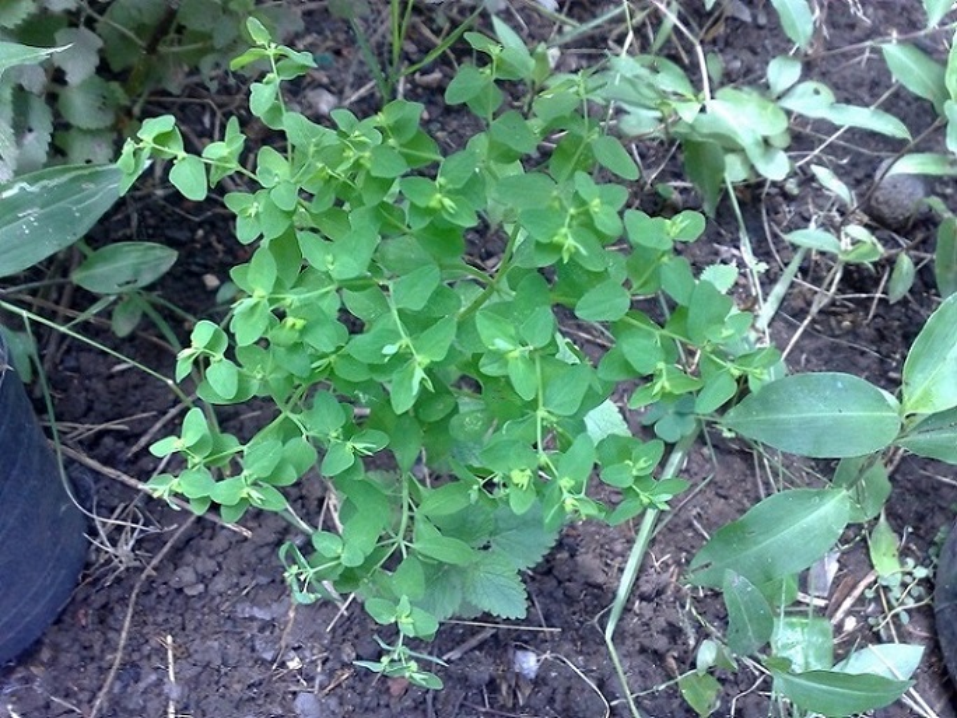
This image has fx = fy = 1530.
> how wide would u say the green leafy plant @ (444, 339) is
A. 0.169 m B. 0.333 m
A. 0.169 m
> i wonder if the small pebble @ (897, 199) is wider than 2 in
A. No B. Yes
A. No
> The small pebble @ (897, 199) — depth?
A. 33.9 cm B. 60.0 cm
B. 60.0 cm
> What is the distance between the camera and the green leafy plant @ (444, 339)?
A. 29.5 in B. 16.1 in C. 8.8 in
B. 16.1 in
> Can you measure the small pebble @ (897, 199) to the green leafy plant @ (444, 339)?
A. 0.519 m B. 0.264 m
B. 0.264 m
